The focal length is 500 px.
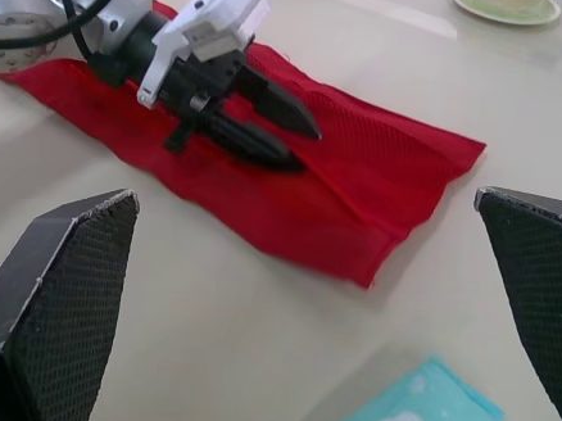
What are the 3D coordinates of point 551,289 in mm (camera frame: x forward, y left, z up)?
(81, -42, -12)

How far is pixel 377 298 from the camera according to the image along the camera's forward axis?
272 mm

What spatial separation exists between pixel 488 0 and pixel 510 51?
78 millimetres

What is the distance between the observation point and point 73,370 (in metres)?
0.07

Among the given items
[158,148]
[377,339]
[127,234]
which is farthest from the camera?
[158,148]

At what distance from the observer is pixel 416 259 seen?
0.29 m

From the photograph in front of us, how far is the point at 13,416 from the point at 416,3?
594mm

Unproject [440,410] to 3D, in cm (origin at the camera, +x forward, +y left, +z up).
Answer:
(22.5, -6.9, -8.6)

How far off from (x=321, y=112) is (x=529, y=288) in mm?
300

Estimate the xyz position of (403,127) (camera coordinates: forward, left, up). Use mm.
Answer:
(374, -91, 62)

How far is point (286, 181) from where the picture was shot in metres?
0.32

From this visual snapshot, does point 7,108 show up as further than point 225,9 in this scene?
Yes

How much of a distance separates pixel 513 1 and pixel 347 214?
14.54 inches

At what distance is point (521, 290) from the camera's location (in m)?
0.09

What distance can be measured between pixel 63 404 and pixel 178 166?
266 mm

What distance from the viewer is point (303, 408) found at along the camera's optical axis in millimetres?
228

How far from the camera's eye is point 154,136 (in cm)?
34.5

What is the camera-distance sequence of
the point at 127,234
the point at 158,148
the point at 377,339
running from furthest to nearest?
the point at 158,148 > the point at 377,339 > the point at 127,234

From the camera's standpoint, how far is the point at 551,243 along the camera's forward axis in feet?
0.26

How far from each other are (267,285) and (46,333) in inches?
8.35

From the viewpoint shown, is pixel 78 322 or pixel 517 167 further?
pixel 517 167

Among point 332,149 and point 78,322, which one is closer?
point 78,322

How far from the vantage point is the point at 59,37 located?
287 mm
